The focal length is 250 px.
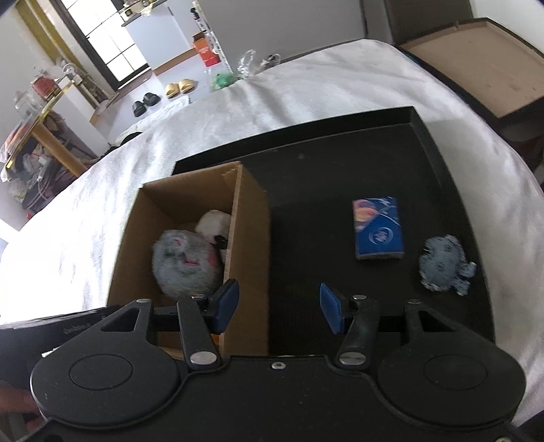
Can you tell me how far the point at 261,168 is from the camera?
0.364 meters

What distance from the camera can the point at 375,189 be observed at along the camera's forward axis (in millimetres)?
292

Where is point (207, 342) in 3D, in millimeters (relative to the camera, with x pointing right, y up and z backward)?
(-20, -33, -63)

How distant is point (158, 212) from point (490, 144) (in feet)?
1.566

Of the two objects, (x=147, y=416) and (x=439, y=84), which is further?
(x=439, y=84)

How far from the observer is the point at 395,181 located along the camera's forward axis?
289mm

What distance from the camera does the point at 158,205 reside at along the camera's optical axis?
1.004ft

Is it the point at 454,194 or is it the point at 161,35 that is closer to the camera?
the point at 454,194

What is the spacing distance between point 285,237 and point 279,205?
0.046m

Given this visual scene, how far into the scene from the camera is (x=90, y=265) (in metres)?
0.395

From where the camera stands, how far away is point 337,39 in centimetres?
120.3

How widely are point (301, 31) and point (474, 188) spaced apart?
136.7 centimetres

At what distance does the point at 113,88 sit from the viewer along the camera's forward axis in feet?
7.337

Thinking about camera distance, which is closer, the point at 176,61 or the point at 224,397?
the point at 224,397

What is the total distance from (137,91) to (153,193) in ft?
8.107

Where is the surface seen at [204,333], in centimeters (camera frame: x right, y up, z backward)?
(-2.2, -3.2, -6.9)

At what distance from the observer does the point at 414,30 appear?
446 millimetres

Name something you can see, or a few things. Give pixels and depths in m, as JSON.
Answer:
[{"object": "blue packet", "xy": [377, 228], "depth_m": 0.248}]
